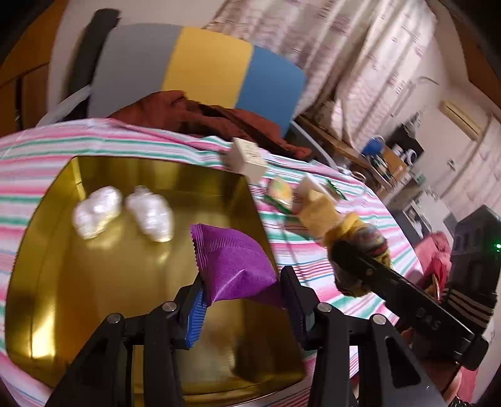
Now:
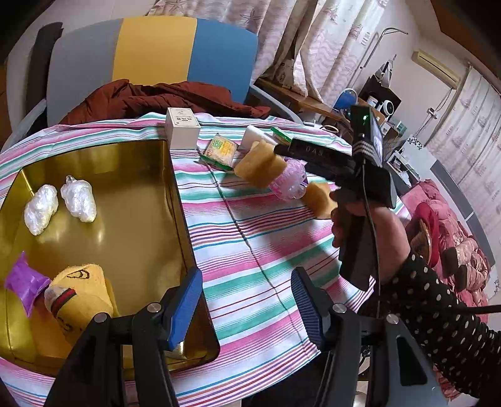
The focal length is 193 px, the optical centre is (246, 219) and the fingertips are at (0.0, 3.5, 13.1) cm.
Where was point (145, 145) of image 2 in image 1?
[223, 176]
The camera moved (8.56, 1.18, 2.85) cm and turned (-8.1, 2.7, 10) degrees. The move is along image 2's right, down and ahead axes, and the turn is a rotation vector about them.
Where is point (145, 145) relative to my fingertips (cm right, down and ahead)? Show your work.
Same point in image 1: (223, 176)
Lens distortion: too large to triangulate
Estimated depth ≈ 23.9 cm
Right of the camera ≈ -14.6 cm
Down from the camera ≈ -10.7 cm
Offset = (right, down, depth) − fingertips = (-14.6, -10.7, 23.9) − (0.0, 3.5, 13.1) = (-14.6, -14.2, 10.8) cm
Between the fingers? no
